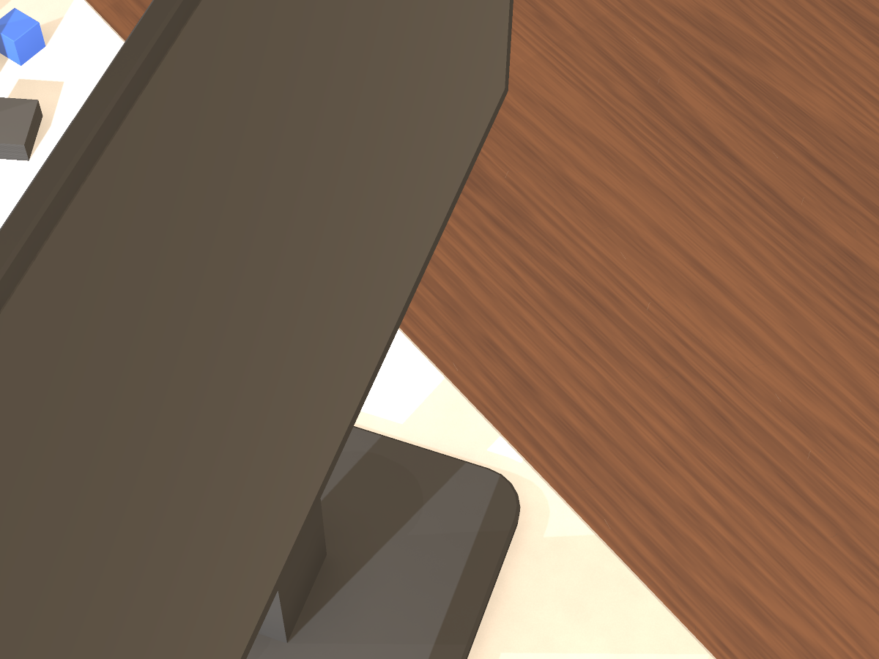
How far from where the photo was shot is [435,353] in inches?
70.25

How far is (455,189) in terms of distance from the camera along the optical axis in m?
0.867

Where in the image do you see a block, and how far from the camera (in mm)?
[20, 36], 1075 mm

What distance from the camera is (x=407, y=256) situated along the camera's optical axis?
0.804m

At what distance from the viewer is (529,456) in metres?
1.708

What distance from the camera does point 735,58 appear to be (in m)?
2.052

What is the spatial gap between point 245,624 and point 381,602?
15.5cm

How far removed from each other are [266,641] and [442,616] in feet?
0.307

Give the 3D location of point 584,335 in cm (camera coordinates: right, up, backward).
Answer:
(16.4, -0.7, -179.9)

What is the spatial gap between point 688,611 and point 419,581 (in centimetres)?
80.5

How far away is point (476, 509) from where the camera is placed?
0.884 meters

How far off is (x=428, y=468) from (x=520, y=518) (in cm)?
5.9

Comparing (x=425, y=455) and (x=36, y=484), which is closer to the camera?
(x=36, y=484)

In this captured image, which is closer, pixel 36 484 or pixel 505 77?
pixel 36 484

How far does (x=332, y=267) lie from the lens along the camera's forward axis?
2.218 feet

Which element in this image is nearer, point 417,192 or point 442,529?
point 417,192

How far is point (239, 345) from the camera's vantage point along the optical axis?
1.919 feet

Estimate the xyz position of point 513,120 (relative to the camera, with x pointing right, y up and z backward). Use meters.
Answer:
(0.092, 0.260, -1.988)
